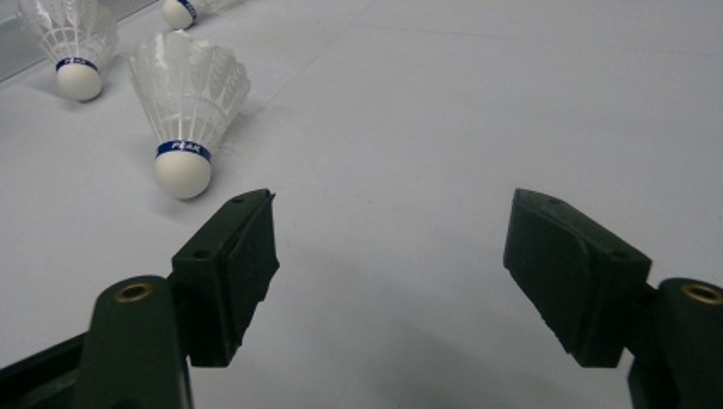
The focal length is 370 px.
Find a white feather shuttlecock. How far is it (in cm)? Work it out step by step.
Position in the image: (191, 84)
Endpoints: (178, 31), (210, 160)
Span in pixels = √((210 − 178)² + (160 − 31)²) = 133 px
Actual span ≈ 6.8 cm
Depth = focal length × actual span / span in pixels = 370 × 6.8 / 133 = 18.9 cm
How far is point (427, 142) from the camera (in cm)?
19.5
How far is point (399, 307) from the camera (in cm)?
13.5
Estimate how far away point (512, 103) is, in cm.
21.0
